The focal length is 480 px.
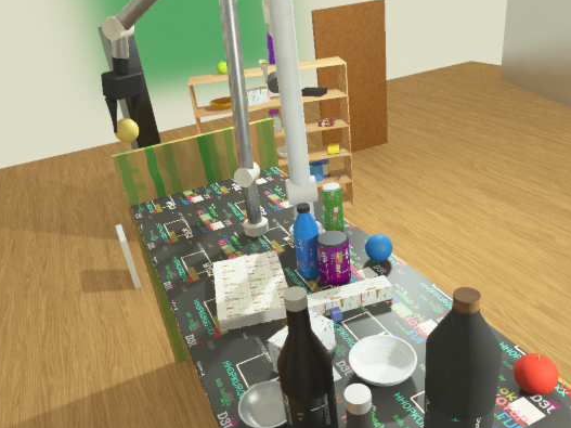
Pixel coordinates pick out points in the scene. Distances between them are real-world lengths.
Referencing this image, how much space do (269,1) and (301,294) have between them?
71.6 centimetres

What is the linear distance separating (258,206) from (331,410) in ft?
2.489

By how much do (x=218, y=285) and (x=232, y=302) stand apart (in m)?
0.083

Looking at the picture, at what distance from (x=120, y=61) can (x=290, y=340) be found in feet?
3.073

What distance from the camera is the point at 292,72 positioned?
1.109 meters

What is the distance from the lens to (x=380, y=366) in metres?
0.872

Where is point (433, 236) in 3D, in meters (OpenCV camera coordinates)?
(0.818, 0.127, 2.650)

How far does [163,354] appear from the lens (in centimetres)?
206.5

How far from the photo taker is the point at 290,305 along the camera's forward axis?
598mm

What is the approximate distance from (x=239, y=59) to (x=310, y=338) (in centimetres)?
77.1

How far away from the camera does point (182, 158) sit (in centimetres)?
168.9

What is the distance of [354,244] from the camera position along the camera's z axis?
4.176ft

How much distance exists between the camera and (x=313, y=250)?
3.716 ft

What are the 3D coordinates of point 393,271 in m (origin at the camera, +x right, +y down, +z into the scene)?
(0.257, 0.137, 1.141)

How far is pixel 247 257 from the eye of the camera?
48.15 inches

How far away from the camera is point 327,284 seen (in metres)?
1.124

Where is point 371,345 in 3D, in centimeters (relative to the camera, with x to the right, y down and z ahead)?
(16.2, 24.8, 90.3)

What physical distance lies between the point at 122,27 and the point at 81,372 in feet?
4.807
